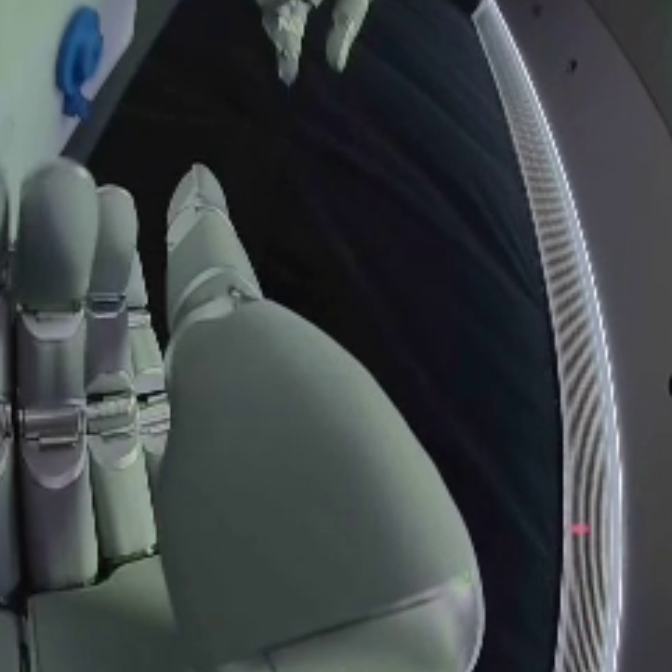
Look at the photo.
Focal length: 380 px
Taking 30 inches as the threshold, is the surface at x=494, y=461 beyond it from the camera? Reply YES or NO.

YES

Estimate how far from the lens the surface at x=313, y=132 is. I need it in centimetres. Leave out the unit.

105.1

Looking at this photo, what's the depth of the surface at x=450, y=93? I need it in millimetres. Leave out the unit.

1722

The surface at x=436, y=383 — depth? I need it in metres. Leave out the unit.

1.075

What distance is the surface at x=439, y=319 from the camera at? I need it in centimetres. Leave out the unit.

115.5

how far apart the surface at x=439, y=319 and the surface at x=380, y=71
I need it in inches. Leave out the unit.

32.7

